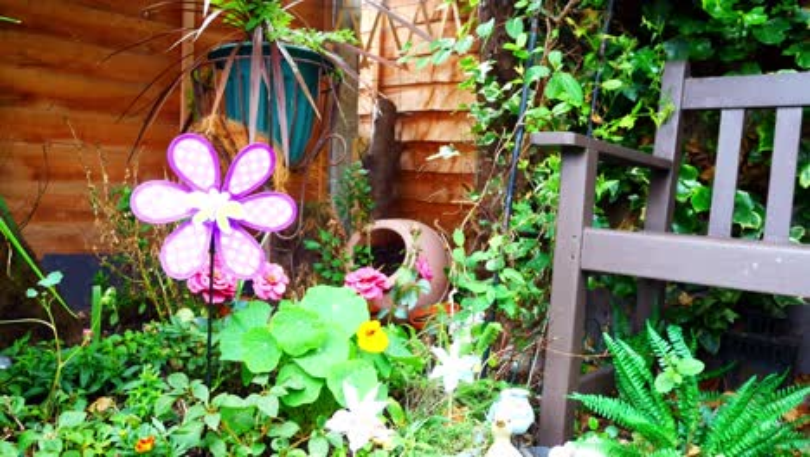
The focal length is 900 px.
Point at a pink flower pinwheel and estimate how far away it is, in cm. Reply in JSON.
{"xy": [213, 208], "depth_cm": 140.2}
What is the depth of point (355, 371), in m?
1.521
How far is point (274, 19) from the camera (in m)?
1.995
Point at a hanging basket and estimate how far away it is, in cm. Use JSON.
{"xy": [267, 94], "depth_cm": 220.6}
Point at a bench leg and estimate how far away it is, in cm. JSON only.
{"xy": [566, 298], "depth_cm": 163.0}
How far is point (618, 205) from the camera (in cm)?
224.5
